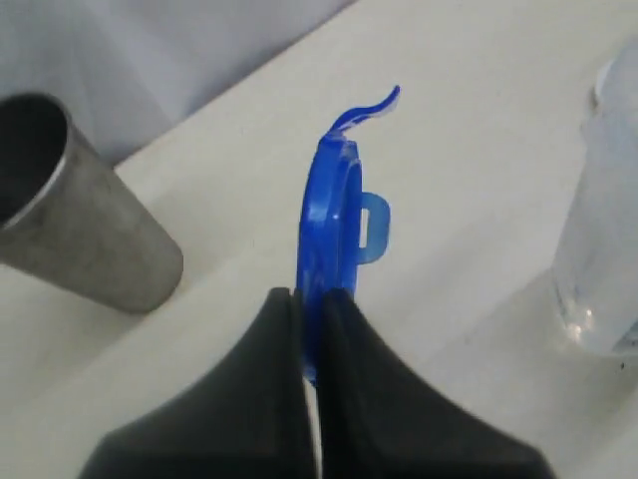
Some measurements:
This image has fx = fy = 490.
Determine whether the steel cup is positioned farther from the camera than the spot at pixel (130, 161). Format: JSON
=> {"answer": false}
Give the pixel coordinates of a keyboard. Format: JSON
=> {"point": null}
